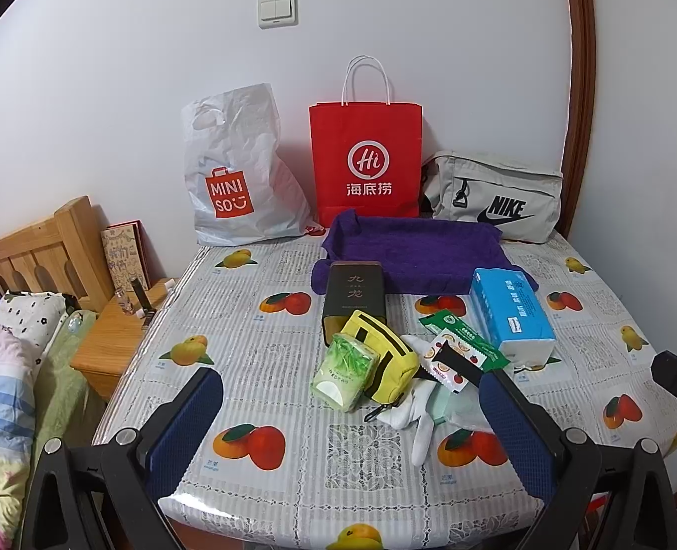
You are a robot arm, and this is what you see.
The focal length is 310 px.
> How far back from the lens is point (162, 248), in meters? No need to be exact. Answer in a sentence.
Point (162, 248) lies at roughly 0.83 m from the camera.
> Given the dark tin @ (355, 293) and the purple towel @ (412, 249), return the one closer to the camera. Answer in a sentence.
Comparing how far the dark tin @ (355, 293) and the purple towel @ (412, 249) are from the camera, the nearer is the dark tin.
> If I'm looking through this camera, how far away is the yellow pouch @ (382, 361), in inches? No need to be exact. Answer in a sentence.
Looking through the camera, the yellow pouch @ (382, 361) is about 12 in away.
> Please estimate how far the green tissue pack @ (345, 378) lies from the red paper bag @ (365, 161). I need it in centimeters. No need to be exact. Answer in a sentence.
In the real scene, the green tissue pack @ (345, 378) and the red paper bag @ (365, 161) are separated by 45 cm, point to point.
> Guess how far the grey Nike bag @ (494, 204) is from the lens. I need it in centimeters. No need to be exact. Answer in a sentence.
Measured from the camera, the grey Nike bag @ (494, 204) is 60 cm away.
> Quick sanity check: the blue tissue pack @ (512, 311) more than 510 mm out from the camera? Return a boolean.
False
